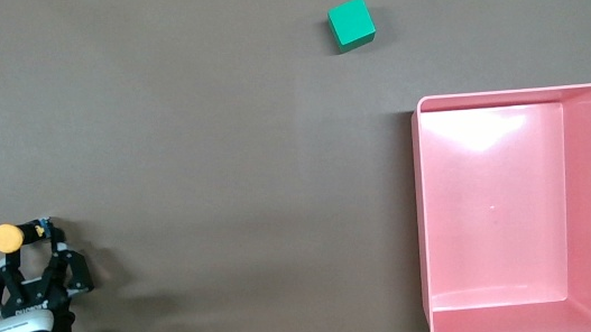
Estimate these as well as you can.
### depth from camera for the green cube at pixel (350, 18)
Report lengths in inches. Round it. Format: JSON
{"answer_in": 23}

### will need to grip the green cube at pixel (350, 18), how wide is it
Report lengths in inches. Round it. Format: JSON
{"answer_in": 2}

### What is the distance between the camera and the pink bin, in inches? Round it. Format: JSON
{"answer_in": 25}

